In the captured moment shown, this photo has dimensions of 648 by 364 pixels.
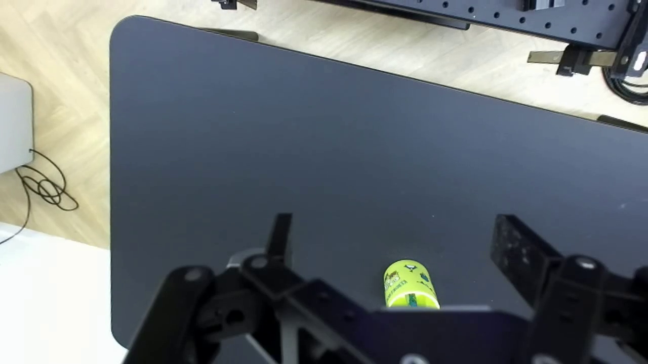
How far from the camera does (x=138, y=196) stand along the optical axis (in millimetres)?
678

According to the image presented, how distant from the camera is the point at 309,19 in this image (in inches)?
45.51

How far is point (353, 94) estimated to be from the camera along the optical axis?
22.96 inches

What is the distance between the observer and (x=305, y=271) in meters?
0.710

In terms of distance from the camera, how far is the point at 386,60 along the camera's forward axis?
3.877ft

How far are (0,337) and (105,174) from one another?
2.086 feet

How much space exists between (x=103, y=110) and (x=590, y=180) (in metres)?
1.531

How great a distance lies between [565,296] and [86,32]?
1.614 m

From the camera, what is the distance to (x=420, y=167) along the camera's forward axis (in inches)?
24.32

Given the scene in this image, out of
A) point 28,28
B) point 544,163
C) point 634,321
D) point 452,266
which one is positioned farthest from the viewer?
point 28,28

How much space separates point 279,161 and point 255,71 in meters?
0.151

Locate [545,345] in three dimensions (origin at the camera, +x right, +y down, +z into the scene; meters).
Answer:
(0.044, 0.032, 0.074)

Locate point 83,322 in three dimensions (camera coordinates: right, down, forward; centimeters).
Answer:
(-86.3, 49.4, 132.5)

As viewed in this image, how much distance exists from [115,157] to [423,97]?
0.533 m

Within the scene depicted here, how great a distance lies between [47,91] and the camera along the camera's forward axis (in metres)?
1.405

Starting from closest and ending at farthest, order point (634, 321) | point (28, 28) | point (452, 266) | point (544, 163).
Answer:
point (634, 321)
point (544, 163)
point (452, 266)
point (28, 28)

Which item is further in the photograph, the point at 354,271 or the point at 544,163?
the point at 354,271

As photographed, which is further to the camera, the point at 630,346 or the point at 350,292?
the point at 350,292

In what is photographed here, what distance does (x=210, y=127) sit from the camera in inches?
24.40

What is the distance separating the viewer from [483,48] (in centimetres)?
116.4

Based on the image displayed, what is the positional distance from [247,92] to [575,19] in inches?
17.78

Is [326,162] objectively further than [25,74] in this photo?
No

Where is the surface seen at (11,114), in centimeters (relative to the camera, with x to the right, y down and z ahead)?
(-116.3, -25.9, 137.4)
